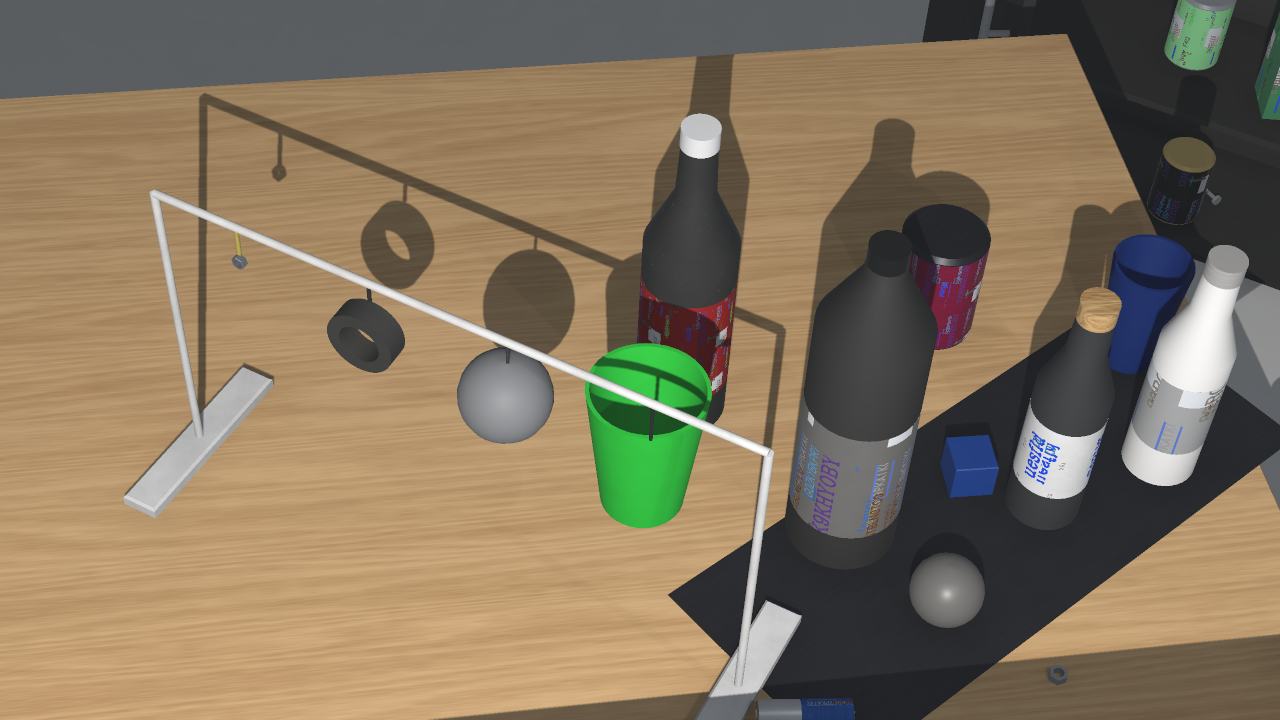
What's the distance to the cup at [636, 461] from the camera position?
About 1.37 metres.

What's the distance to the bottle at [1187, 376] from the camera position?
About 1.56 metres.

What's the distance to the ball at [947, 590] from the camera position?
About 1.51 metres.

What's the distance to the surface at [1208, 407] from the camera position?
About 1.59 metres.

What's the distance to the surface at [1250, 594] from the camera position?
About 1.58 metres.

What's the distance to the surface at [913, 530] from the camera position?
About 1.61 metres.

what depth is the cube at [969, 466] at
About 1.61 metres.

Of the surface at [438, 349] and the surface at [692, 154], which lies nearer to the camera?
The surface at [692, 154].

